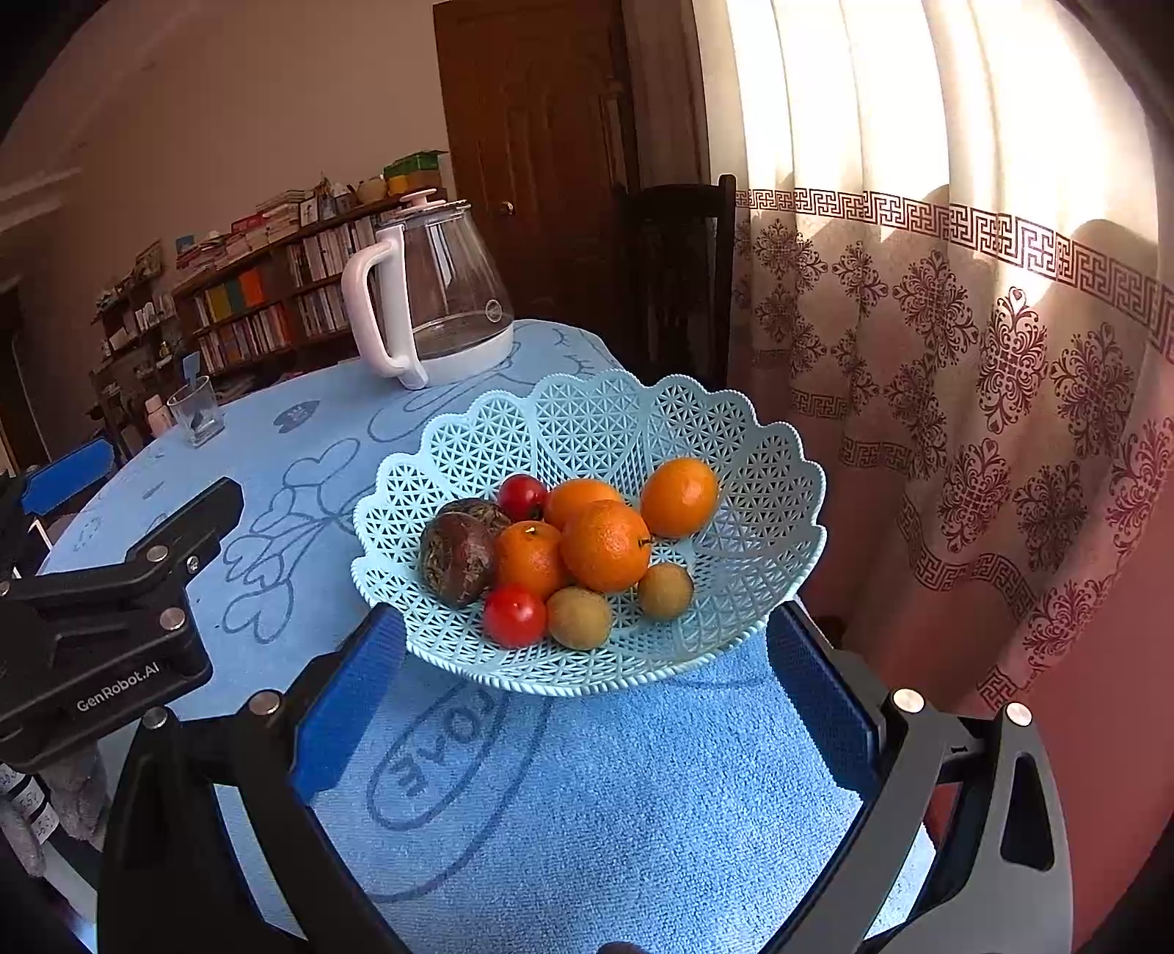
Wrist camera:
how far and which way, in camera directions (left/right, up/down, forward/back), is the light blue lattice fruit basket at 609,428 from the dark fruit at 458,555? right 2.7 in, up 2.5 in and forward 4.2 in
If the robot picked up the light blue lattice fruit basket at 609,428, which way would it have to carry it in the image to reach the red cherry tomato at 515,614, down or up? down
Is the red cherry tomato at 515,614 over 2 in wide? True or false? false
So to get the light blue lattice fruit basket at 609,428 to the red cherry tomato at 515,614, are we moving it closer to the camera or farther from the camera? closer
